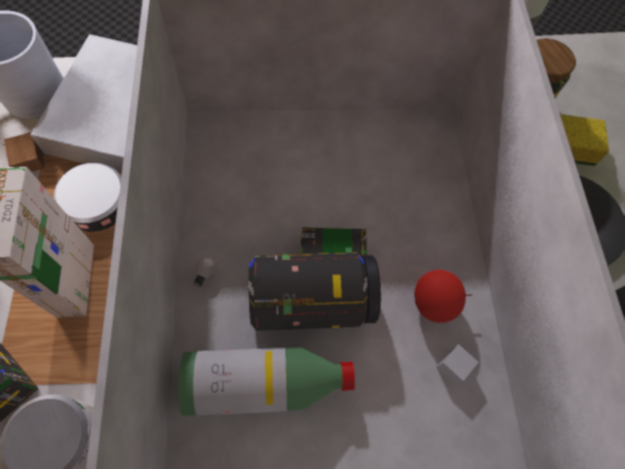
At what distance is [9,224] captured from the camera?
0.443m

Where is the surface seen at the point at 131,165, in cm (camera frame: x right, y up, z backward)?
(-15.6, 5.9, -43.5)

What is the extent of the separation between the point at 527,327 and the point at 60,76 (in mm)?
685

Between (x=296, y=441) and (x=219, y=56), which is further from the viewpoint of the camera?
(x=219, y=56)

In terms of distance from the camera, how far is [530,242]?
1.733 feet

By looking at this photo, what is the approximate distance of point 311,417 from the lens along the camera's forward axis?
0.560m

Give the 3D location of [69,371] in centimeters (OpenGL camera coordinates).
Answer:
(-27.3, -15.5, -57.0)

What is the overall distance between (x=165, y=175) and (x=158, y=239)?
83mm

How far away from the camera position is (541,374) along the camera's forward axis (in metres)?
0.513

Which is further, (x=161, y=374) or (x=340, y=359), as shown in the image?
(x=340, y=359)

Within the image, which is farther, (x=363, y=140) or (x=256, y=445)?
(x=363, y=140)

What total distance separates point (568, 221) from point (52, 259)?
500 millimetres

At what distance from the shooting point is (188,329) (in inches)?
23.38

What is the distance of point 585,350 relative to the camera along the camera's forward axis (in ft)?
1.438

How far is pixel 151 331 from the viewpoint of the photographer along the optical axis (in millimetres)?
490

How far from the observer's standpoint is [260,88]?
68.9 centimetres

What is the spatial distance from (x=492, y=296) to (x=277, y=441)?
30.9 centimetres
